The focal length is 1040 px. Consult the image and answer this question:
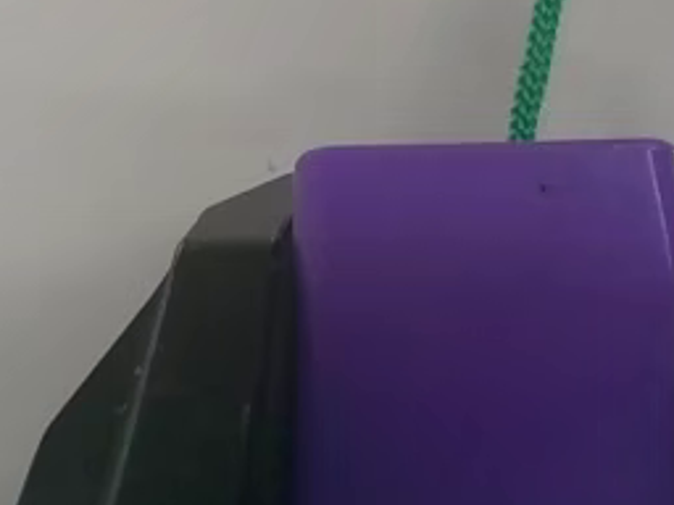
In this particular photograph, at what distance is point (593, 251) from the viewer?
7.5 cm

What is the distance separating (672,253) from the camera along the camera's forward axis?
0.07m

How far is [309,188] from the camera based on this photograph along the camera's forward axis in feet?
0.26

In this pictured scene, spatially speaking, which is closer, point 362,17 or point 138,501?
point 138,501

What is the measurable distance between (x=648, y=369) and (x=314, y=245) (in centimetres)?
2.5

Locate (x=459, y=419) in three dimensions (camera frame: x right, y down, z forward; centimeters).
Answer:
(0.8, 1.1, 7.3)

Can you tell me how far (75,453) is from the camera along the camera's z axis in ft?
0.22

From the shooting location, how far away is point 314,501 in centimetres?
7.4

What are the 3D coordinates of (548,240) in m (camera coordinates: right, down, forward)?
(0.015, -0.001, 0.075)

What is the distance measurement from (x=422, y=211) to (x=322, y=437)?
1.8cm

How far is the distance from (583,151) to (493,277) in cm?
1.2

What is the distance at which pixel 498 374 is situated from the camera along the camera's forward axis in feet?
0.24

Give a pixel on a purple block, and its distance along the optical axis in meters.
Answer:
[501,351], 0.074 meters

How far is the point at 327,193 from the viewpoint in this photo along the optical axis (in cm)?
7.9

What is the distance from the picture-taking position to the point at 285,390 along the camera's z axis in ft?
0.24

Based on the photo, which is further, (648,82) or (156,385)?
(648,82)
